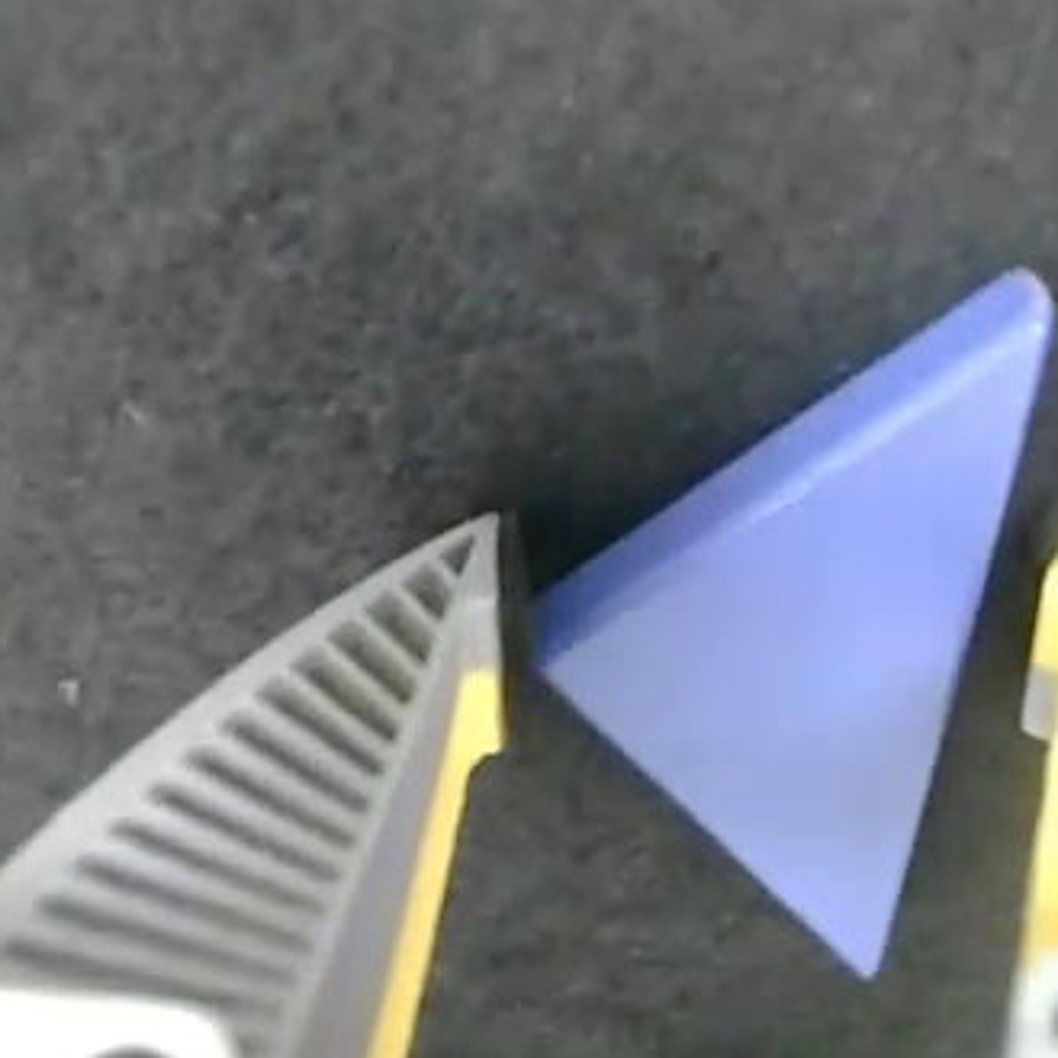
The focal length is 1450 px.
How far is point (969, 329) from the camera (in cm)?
10.8
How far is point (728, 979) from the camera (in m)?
0.141
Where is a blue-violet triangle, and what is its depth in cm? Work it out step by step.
Location: (802, 660)
Edges: (626, 535), (970, 630)
Size in pixels = sqrt((970 - 626)^2 + (630 - 535)^2) = 357 px
True size ≈ 2.8 cm
Depth = focal length * true size / size in pixels = 1450 * 2.8 / 357 = 11.4 cm
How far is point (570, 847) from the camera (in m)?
0.134
